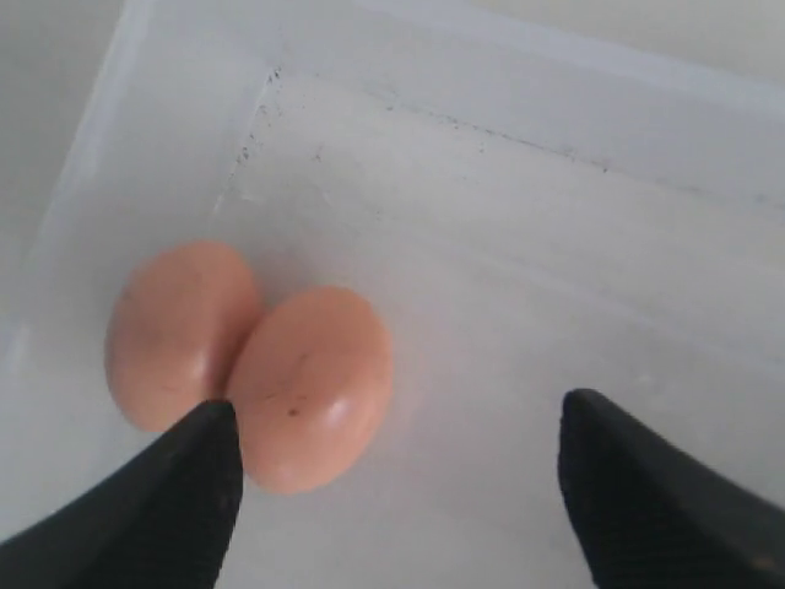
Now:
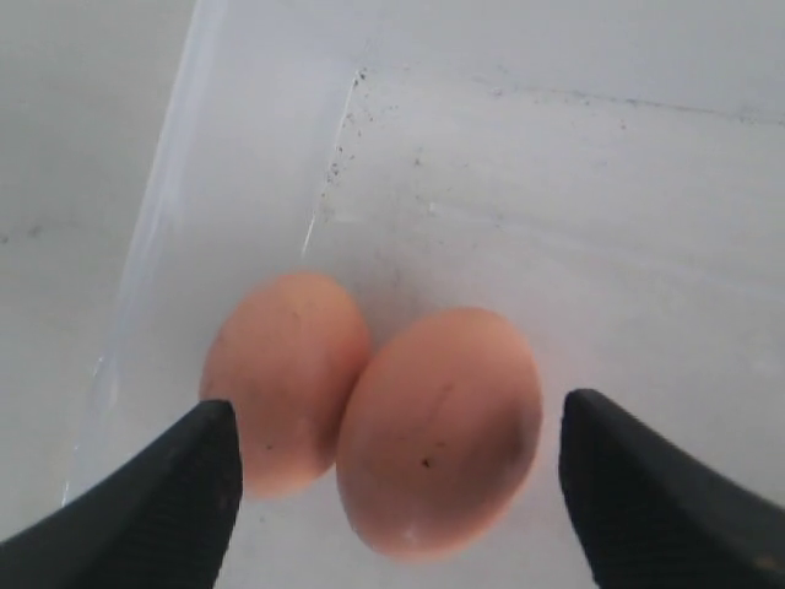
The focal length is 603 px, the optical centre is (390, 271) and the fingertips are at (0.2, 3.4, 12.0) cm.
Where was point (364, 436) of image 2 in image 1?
[249, 387]
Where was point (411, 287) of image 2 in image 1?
[300, 263]
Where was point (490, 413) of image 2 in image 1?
[348, 375]
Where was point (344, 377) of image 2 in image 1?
[235, 335]
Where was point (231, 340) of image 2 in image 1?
[138, 298]
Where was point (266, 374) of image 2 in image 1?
[169, 328]
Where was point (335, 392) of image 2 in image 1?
[227, 347]
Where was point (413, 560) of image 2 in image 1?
[286, 491]
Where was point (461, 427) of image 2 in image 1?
[325, 386]
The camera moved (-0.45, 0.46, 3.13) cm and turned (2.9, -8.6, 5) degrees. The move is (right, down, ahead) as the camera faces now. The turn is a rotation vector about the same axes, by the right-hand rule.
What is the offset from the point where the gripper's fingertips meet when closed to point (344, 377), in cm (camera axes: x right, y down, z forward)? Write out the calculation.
In image 1: (235, 335)
Lens distortion: small
Without the rotation = (235, 335) rotated by (-2.9, 8.6, -5) degrees = (335, 373)
Disparity in x = 335 - 344 = -9 px, too small to triangulate
Estimated depth ≈ 14.2 cm
Right of the camera = (x - centre x) * depth / focal length = (344 - 390) * 14.2 / 603 = -1.1 cm
Down from the camera = (y - centre y) * depth / focal length = (377 - 271) * 14.2 / 603 = 2.5 cm
From the fingertips = (right, down, depth) - fingertips = (-1.1, 2.5, 14.2) - (0.2, 3.4, 12.0) = (-1.3, -0.9, 2.2) cm
Would closing now pinch that exact spot? no
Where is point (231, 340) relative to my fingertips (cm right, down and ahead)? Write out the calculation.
In image 1: (138, 298)
Lens distortion: small, but there's too little parallax to triangulate reliably
Estimated depth ≈ 14.7 cm
Right of the camera = (x - centre x) * depth / focal length = (231 - 390) * 14.7 / 603 = -3.9 cm
Down from the camera = (y - centre y) * depth / focal length = (340 - 271) * 14.7 / 603 = 1.7 cm
From the fingertips = (right, down, depth) - fingertips = (-3.9, 1.7, 14.7) - (0.2, 3.4, 12.0) = (-4.1, -1.7, 2.7) cm
Would closing now pinch that exact spot? no
